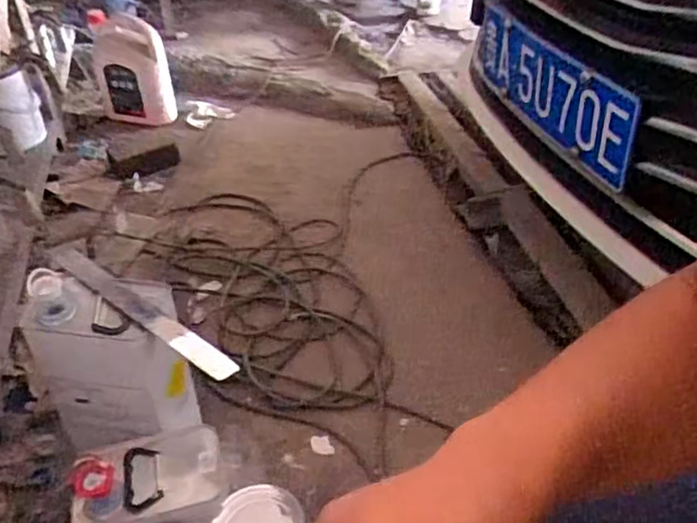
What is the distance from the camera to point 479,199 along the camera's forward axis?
1550 mm

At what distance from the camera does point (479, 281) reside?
1395mm

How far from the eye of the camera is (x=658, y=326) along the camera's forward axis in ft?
1.214

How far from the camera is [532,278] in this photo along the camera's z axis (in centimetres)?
141.6

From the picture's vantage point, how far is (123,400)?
2.831ft

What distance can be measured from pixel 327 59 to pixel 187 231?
108.9cm

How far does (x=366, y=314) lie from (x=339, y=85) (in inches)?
39.80

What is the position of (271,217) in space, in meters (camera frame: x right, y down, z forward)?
(-0.180, -0.103, 1.539)

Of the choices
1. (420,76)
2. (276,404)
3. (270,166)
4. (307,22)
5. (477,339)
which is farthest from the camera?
(307,22)

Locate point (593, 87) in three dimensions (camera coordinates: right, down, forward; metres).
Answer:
(0.331, -0.235, 0.886)

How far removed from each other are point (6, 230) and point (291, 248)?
22.26 inches

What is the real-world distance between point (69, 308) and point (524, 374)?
793 millimetres

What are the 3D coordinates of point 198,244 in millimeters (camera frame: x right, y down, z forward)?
(-323, -37, 1416)

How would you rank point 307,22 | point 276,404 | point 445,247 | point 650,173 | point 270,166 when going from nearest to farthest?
point 650,173 → point 276,404 → point 445,247 → point 270,166 → point 307,22

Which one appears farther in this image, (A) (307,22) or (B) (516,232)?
(A) (307,22)

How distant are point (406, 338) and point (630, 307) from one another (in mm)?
842

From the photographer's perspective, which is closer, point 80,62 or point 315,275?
point 315,275

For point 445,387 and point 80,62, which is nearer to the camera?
point 445,387

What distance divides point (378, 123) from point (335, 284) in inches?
30.91

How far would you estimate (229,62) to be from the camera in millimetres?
2229

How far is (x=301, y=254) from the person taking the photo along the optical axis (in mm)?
1401

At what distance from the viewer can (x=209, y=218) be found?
1.504 m

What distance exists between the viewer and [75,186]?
1.603 meters
